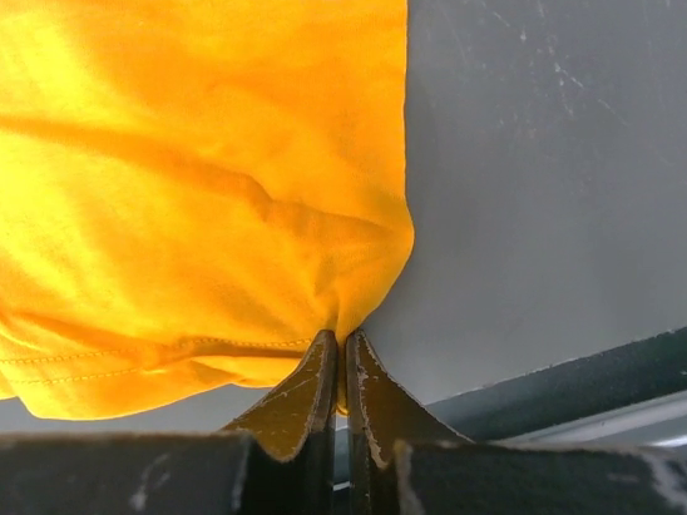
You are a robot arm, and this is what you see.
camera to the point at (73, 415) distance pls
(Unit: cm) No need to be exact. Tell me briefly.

Seen from the camera, the point at (73, 415) lies at a depth of 15 cm.

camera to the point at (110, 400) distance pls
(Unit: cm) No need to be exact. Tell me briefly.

Seen from the camera, the point at (110, 400) lies at a depth of 15 cm.

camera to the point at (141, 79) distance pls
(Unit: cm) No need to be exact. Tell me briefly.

Seen from the camera, the point at (141, 79) lies at a depth of 12 cm.

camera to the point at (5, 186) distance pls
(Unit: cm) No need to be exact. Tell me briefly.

Seen from the camera, the point at (5, 186) lies at a depth of 14 cm.

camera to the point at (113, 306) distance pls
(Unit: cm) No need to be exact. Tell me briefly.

Seen from the camera, the point at (113, 306) lies at a depth of 15 cm.

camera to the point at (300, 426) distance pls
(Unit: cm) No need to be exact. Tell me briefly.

Seen from the camera, the point at (300, 426) lies at a depth of 8 cm.

